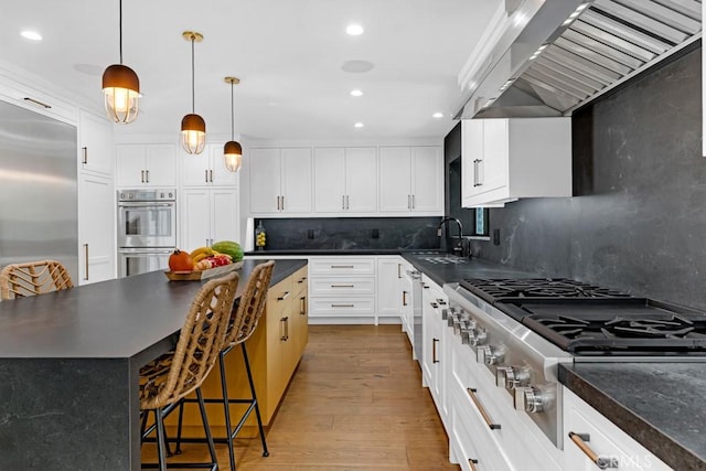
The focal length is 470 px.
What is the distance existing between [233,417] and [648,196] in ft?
7.28

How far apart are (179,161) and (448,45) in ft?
12.6

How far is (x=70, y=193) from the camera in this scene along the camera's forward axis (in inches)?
159

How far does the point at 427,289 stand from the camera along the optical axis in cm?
308

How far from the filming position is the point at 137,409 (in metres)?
1.02

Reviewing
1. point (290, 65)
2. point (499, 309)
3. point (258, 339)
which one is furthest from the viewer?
point (290, 65)

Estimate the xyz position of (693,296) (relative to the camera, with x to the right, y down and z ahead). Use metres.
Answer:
(1.07, 0.19, 1.47)

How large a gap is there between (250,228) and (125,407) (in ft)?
16.8

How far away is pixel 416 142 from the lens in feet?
19.5

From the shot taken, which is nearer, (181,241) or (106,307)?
(106,307)

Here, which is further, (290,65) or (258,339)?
(290,65)

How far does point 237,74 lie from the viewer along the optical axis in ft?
11.7

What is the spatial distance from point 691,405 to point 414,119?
4497 millimetres

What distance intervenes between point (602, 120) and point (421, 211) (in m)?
3.91

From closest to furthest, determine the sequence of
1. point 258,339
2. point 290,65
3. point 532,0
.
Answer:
1. point 532,0
2. point 258,339
3. point 290,65

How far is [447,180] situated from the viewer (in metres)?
5.80

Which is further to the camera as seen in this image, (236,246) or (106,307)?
(236,246)

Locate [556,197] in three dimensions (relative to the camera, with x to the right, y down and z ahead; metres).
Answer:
(1.09, -0.20, 2.50)

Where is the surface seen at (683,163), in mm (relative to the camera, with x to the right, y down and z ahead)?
(1076, -234, 1519)

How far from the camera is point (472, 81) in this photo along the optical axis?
6.44 feet

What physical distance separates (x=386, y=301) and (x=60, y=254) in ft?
11.1

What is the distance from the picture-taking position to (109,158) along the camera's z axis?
4715 mm

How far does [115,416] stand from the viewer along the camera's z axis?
1.00m
